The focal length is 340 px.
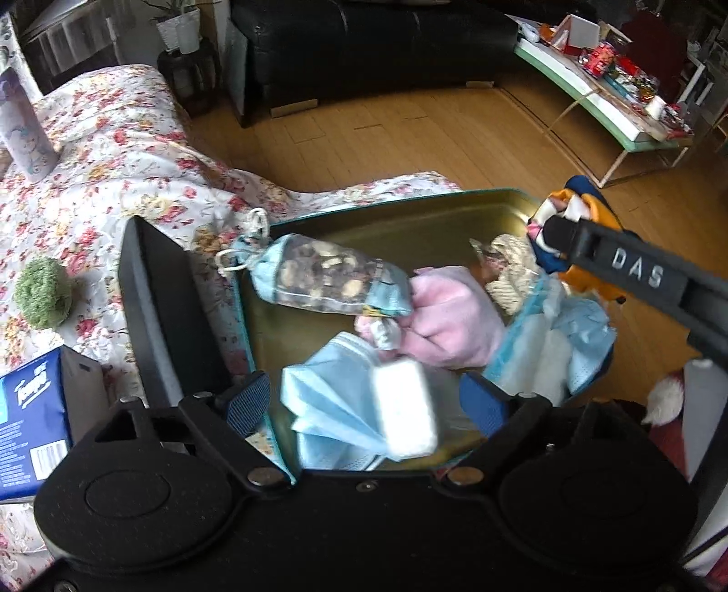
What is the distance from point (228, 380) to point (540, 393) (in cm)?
20.0

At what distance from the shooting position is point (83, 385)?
6.38 inches

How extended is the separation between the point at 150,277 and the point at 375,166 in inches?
30.06

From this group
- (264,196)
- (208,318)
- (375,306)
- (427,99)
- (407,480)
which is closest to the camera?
(407,480)

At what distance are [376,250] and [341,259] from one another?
0.225ft

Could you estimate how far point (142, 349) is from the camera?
0.167 m

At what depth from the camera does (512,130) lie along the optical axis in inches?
39.76

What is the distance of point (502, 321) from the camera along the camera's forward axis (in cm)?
24.7

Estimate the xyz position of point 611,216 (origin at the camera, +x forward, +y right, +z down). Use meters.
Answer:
(0.136, 0.124, -0.040)

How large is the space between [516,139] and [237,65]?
0.918 meters

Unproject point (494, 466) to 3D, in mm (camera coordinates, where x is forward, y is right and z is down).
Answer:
(63, 27, 36)

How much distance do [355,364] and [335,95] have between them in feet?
3.294

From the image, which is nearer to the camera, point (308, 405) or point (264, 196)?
point (308, 405)

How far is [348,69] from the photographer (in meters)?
0.837

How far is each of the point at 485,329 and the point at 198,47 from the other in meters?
1.067

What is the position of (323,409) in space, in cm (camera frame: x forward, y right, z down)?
(17.6, -2.3, 6.1)

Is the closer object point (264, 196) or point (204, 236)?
point (204, 236)

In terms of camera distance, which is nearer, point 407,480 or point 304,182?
point 407,480

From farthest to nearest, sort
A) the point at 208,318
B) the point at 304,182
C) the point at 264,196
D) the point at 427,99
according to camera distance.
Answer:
the point at 427,99, the point at 304,182, the point at 264,196, the point at 208,318

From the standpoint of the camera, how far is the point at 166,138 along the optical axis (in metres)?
0.305

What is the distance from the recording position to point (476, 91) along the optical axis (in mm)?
1112

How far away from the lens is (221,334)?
22.3 cm

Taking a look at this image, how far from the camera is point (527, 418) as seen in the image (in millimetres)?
79
